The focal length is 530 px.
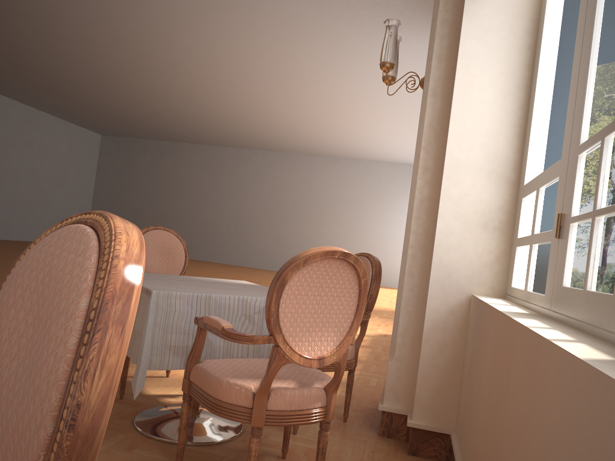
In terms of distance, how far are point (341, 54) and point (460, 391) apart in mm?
6930

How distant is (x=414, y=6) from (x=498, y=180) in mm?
4750

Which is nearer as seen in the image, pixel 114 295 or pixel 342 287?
pixel 114 295

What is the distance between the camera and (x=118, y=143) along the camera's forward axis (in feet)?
62.9

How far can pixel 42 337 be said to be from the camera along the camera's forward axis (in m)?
0.68

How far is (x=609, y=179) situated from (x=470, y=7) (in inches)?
63.5

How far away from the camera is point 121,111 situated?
14783mm

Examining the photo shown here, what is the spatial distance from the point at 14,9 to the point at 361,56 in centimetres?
545

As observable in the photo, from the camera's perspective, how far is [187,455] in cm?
220

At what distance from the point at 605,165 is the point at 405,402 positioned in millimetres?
1751

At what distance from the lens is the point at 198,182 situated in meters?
18.5

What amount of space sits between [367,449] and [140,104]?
12.8 metres

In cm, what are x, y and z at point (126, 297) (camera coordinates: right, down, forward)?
(-22, 7, 64)

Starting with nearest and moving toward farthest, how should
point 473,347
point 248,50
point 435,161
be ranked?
point 473,347, point 435,161, point 248,50

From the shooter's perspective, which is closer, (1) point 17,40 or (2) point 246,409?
(2) point 246,409

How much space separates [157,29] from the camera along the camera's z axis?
328 inches

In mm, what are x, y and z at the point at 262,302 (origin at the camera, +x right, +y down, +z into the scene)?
(-192, 283, 2286)

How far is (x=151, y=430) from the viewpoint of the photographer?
2380 millimetres

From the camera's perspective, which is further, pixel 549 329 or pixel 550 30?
pixel 550 30

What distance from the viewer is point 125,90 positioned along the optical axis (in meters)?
12.5

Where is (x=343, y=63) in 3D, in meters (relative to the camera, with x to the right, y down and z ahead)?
(0.59, -2.86, 8.79)

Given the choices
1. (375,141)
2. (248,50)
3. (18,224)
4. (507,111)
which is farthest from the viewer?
(18,224)

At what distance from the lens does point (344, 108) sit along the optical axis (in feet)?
37.8
